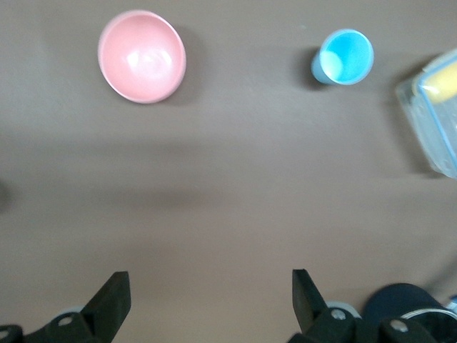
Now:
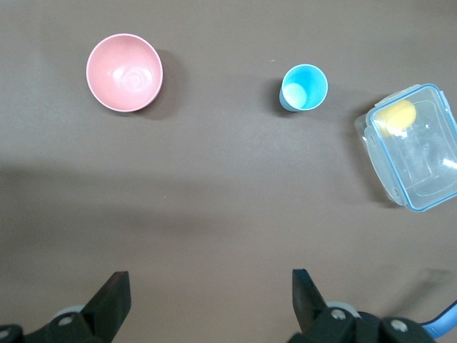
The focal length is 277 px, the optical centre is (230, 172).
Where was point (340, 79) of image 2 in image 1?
[379, 42]
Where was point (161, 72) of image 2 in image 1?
[182, 53]
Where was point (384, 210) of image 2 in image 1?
[427, 181]
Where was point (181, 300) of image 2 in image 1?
[222, 286]
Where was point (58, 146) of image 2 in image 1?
[78, 144]
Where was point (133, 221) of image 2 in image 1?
[166, 214]
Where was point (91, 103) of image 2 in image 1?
[106, 94]
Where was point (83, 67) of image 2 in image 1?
[93, 54]
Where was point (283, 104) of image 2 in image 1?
[316, 77]
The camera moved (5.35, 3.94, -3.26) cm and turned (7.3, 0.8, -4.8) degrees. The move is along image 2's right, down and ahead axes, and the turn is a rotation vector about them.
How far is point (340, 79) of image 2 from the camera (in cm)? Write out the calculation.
Same point in image 1: (379, 42)
Lens distortion: small
Corrected for the turn = (379, 42) rotated by (-7.3, -0.8, 4.8) degrees = (376, 95)
Disparity in x = 376 - 340 = 36 px
Pixels from centre = 376 - 230 = 146 px
Depth = (focal length * move right - pixels from centre * move ahead) / disparity = (277 * 5.35 - 146 * (-3.26)) / 36 = (1481.95 - (-475.96)) / 36 = 1957.91 / 36 = 54.4 cm
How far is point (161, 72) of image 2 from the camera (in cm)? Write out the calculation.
Same point in image 1: (182, 53)
Lens distortion: small
Corrected for the turn = (182, 53) rotated by (-7.3, -0.8, 4.8) degrees = (189, 89)
Disparity in x = 189 - 161 = 28 px
Pixels from centre = 189 - 230 = -41 px
Depth = (focal length * move right - pixels from centre * move ahead) / disparity = (277 * 5.35 - (-41) * (-3.26)) / 28 = (1481.95 - 133.66) / 28 = 1348.29 / 28 = 48.2 cm
